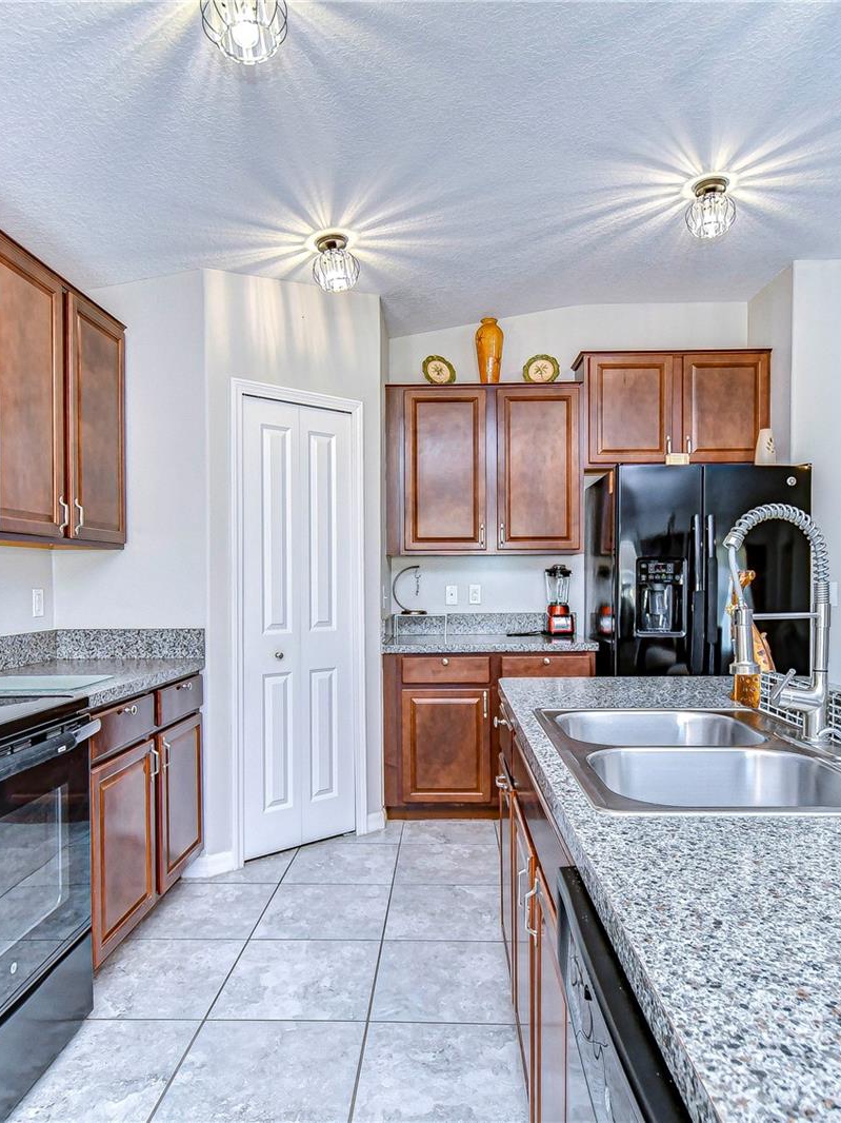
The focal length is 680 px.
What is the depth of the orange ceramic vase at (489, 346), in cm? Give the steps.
Edge pixels: (489, 316), (489, 384)
Real span ≈ 36.5 cm
Span in pixels = 384 - 316 = 68 px
Depth = focal length × real span / span in pixels = 680 × 36.5 / 68 = 365.0 cm
